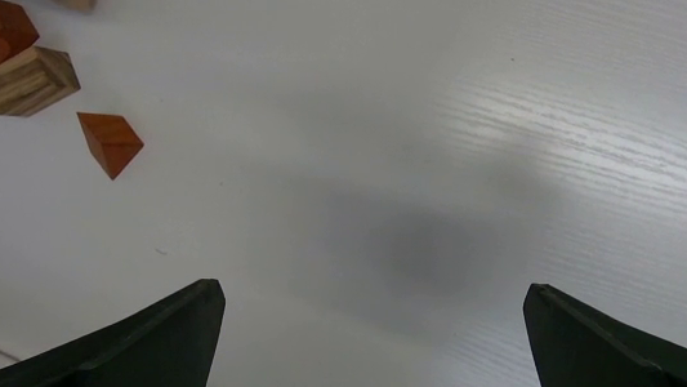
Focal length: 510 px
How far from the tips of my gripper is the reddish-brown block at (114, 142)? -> Close to 28.1 cm.
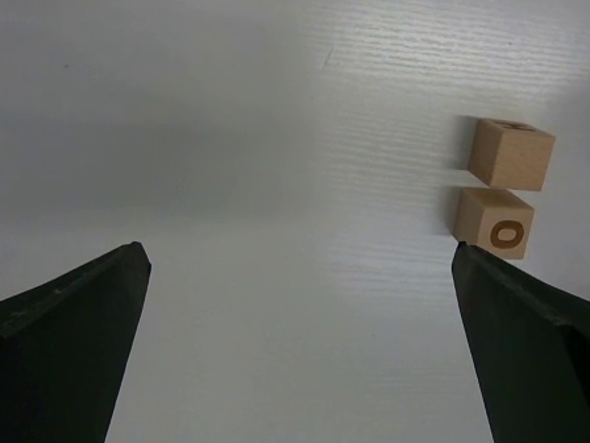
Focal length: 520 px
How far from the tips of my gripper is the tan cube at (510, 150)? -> Close to 15.2 cm.
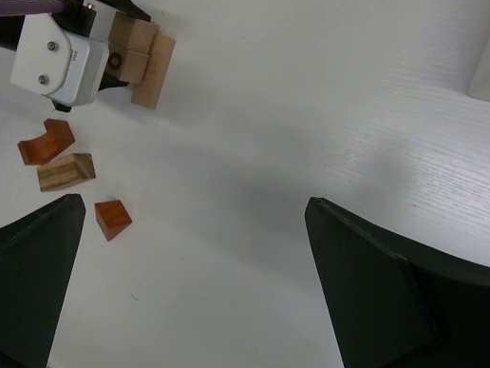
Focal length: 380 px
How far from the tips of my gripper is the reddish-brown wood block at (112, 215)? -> Close to 25.5 cm.
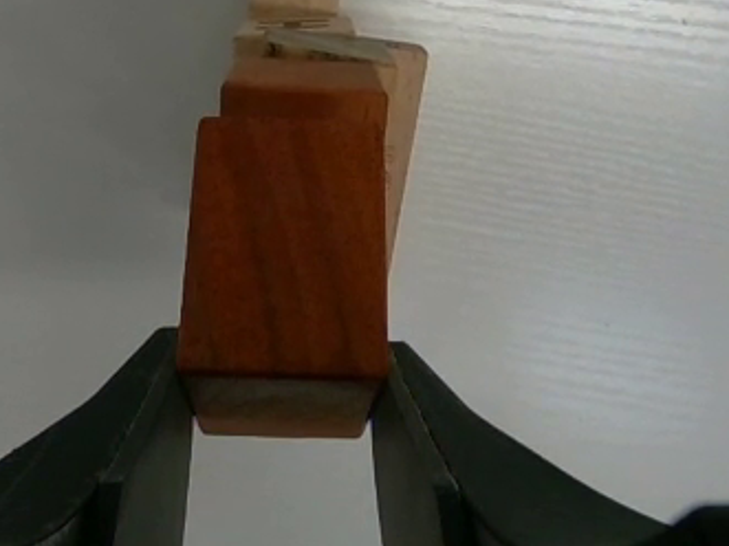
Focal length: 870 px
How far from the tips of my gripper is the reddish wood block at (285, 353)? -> Close to 2.8 cm.
